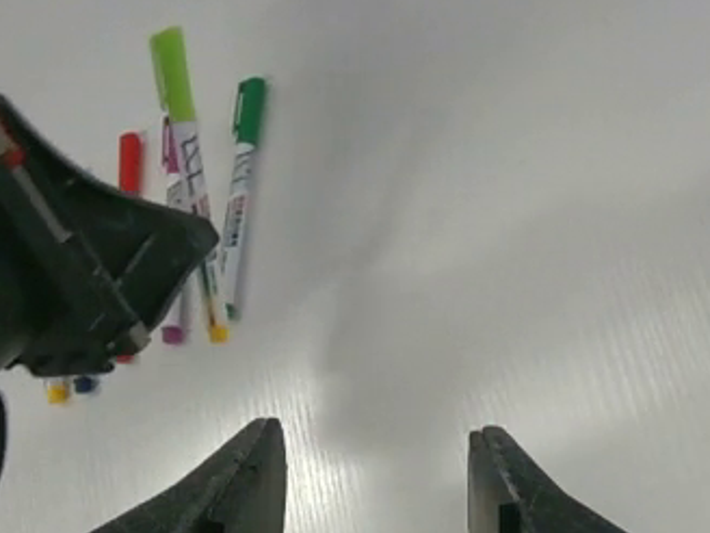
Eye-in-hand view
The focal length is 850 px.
From where this photo was taken, how far away is the spot at pixel (185, 499)?
Answer: 103 mm.
Tell me which of the spot at pixel (689, 63) and the spot at pixel (202, 274) is more distant from the lens.
Answer: The spot at pixel (202, 274).
Compare the spot at pixel (414, 131) with the spot at pixel (626, 163): which one is closer to the camera?
Answer: The spot at pixel (626, 163).
Where along the depth axis is the spot at pixel (263, 68), counting from the camera?
Answer: 504 mm.
Distance between the spot at pixel (185, 499) and the spot at pixel (626, 163) please
Answer: 322 mm.
